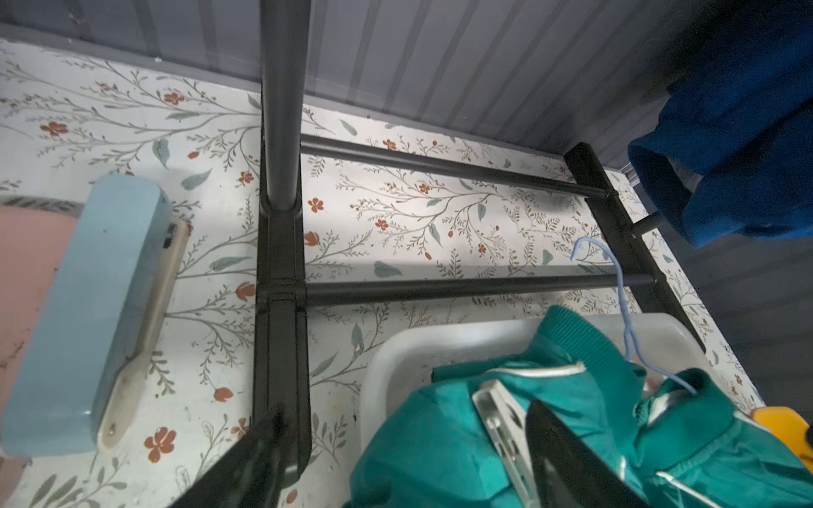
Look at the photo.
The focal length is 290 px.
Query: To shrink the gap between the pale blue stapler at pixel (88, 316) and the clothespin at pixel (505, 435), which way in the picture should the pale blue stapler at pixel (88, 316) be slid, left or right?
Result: right
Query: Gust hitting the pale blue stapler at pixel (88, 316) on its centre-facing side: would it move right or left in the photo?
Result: left
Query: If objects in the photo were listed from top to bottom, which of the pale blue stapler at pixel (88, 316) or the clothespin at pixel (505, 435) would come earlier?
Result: the pale blue stapler
